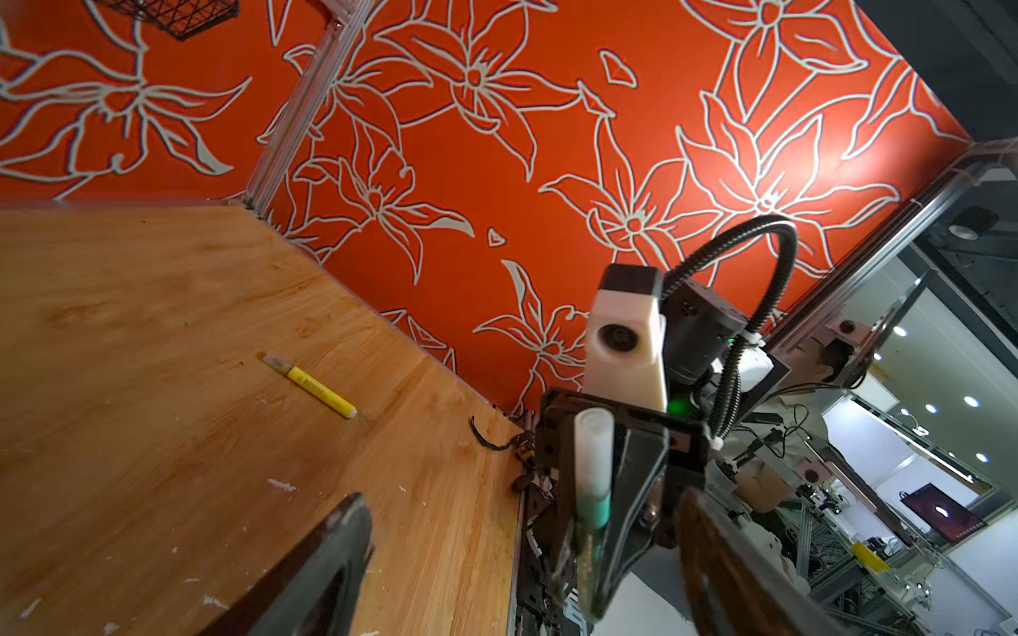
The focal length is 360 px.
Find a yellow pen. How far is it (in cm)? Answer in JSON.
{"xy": [277, 363], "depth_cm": 46.6}
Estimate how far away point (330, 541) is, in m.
0.079
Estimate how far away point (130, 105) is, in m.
0.462
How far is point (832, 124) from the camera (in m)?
0.645
